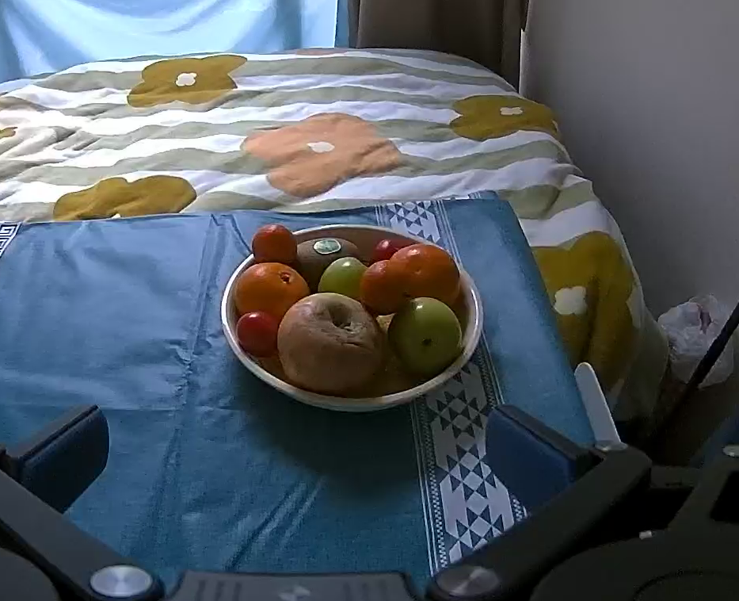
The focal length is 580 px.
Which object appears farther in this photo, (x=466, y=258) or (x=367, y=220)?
(x=367, y=220)

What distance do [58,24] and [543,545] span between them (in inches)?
75.21

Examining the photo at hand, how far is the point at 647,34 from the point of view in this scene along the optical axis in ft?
3.150

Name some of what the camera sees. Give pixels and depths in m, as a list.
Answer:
- blue cloth (125,338): 0.453 m
- orange (273,288): 0.432 m
- kiwi (325,251): 0.478 m

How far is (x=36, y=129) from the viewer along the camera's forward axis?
1.098m

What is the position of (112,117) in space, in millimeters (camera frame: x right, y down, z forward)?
(-555, -400, 1162)

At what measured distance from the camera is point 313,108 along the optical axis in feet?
3.861

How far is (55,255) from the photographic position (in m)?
0.523

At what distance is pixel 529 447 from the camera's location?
112mm

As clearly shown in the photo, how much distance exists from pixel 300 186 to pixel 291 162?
0.222 ft

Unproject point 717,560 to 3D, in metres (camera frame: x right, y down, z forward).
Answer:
(0.043, 0.032, 0.058)

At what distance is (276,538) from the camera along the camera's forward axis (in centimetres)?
33.7

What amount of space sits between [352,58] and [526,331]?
105.6 centimetres

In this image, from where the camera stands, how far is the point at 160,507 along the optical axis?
345 millimetres

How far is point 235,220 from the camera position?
577 mm

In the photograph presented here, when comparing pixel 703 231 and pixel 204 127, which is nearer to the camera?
pixel 703 231

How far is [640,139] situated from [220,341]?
37.98 inches

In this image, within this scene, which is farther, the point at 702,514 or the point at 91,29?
the point at 91,29
